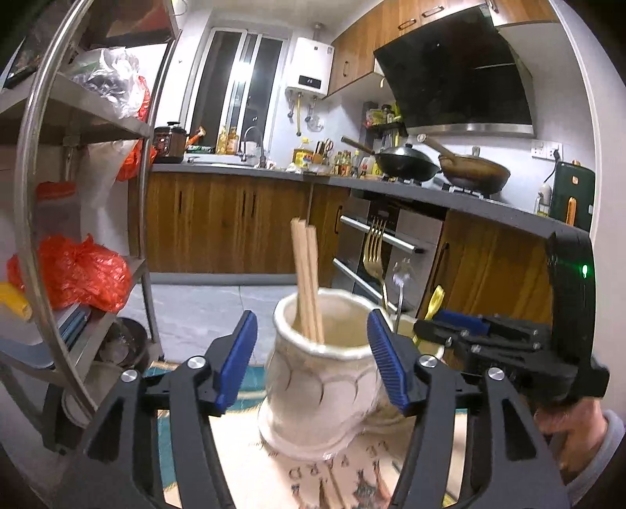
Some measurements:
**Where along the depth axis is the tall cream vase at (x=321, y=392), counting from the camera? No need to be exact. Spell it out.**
one hundred thirty-seven millimetres

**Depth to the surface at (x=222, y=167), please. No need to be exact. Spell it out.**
one thousand two hundred ninety-eight millimetres

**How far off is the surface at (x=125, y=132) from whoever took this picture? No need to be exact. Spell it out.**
four hundred thirty-seven millimetres

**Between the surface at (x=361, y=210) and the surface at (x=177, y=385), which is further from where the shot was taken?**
the surface at (x=361, y=210)

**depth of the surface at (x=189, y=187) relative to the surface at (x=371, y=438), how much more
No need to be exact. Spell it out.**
one thousand eighty millimetres

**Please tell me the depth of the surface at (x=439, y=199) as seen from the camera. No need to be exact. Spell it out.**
five hundred ninety-four millimetres

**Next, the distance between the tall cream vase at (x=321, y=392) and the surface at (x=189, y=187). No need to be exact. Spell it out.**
one thousand four hundred fifty-four millimetres

